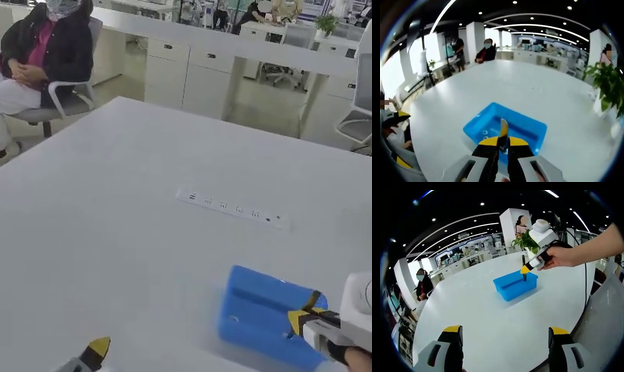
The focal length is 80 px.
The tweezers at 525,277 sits 31.3 centimeters from the camera.
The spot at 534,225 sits 15.7 centimeters from the camera.
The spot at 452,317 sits 27.9 centimeters from the camera.
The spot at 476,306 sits 31.6 centimeters from the camera.
